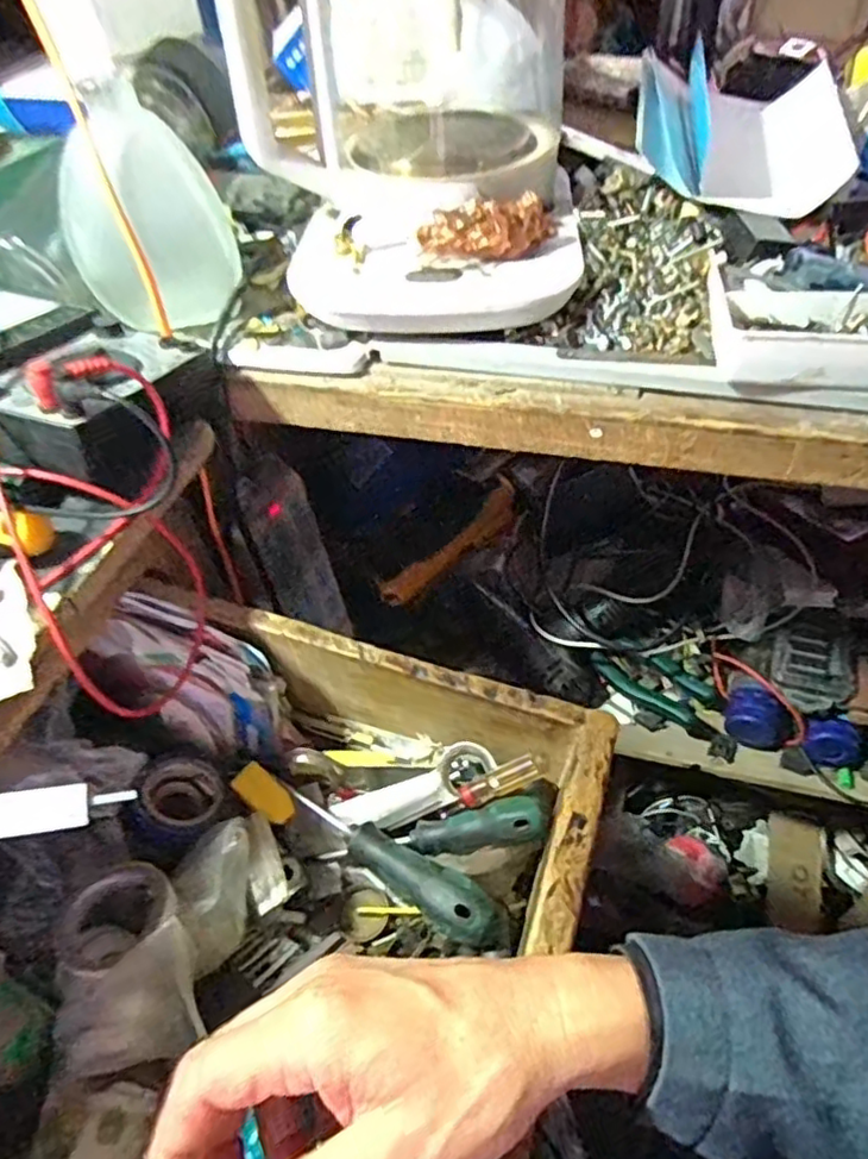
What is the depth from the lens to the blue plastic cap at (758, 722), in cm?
64.6
